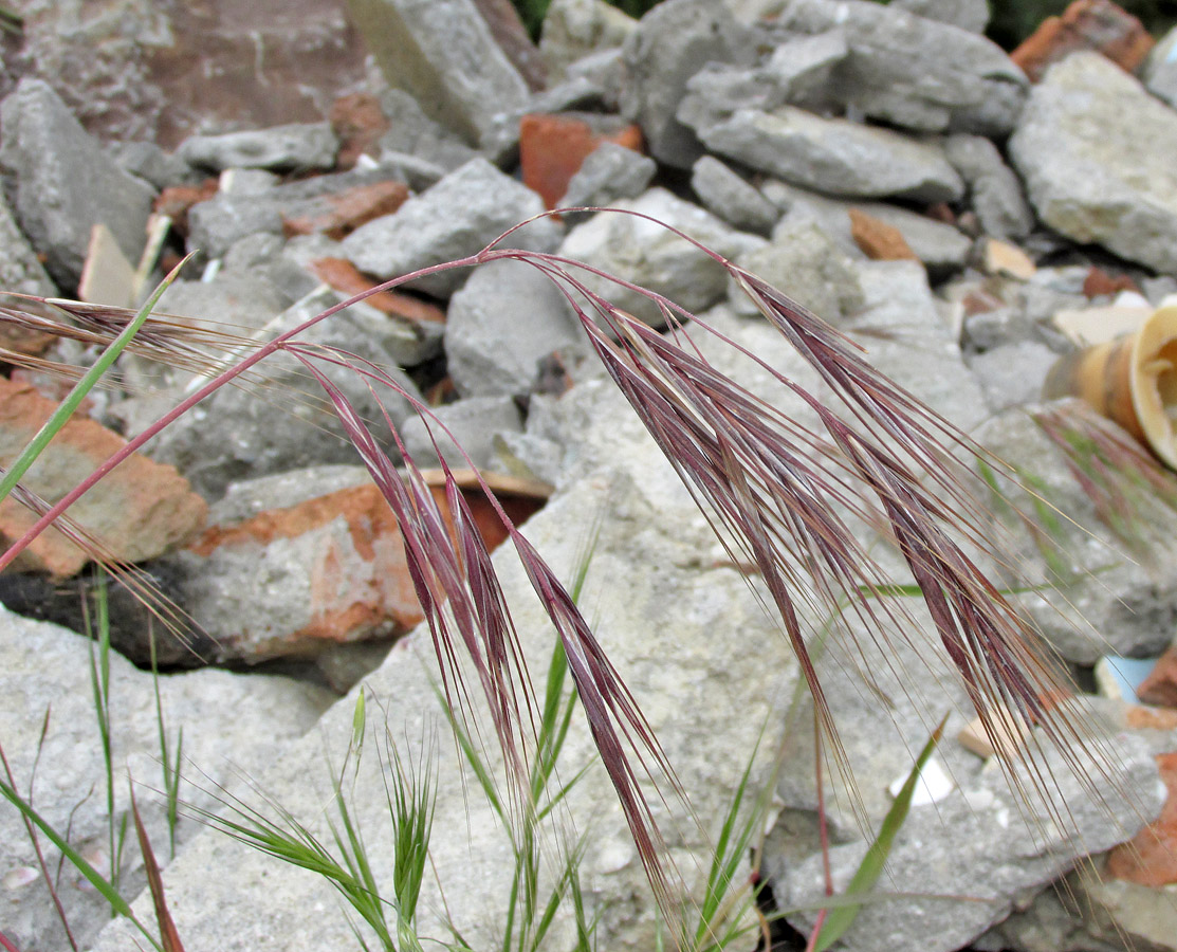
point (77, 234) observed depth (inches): 25.0
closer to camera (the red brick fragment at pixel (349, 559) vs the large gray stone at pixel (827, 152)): red brick fragment
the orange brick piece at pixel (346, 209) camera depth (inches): 28.7
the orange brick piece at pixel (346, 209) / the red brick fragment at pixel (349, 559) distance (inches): 13.9
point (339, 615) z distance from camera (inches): 17.0
